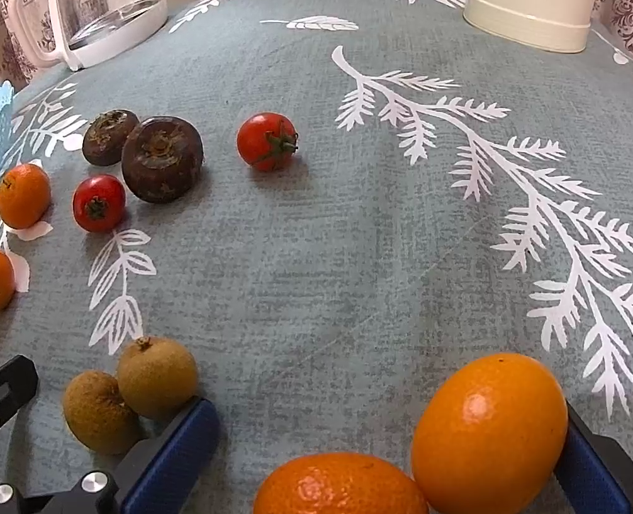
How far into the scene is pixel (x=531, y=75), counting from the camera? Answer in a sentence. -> The camera is 0.221 meters from pixel (x=531, y=75).
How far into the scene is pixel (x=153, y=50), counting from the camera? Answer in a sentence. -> The camera is 0.340 meters from pixel (x=153, y=50).
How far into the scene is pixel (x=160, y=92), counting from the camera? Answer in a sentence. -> The camera is 0.261 meters from pixel (x=160, y=92).
